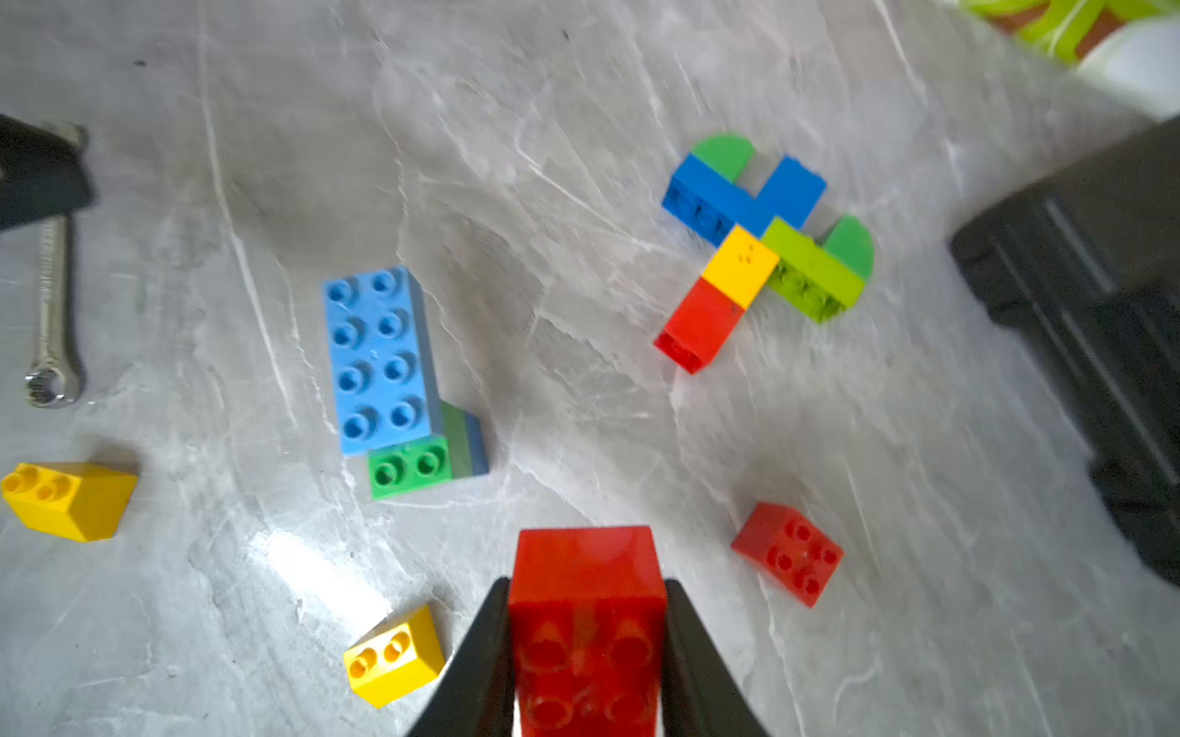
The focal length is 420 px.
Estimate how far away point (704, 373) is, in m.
0.259
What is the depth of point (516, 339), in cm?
25.7
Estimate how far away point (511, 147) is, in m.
0.284
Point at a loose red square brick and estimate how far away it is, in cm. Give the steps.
Location: (787, 551)
Opposite edges: (769, 576), (811, 522)
Size in the image = √((811 - 769)² + (576 - 522)²) = 68 px
Physical size ≈ 3.2 cm
Depth = focal length × physical size / size in the image = 420 × 3.2 / 68 = 19.8 cm
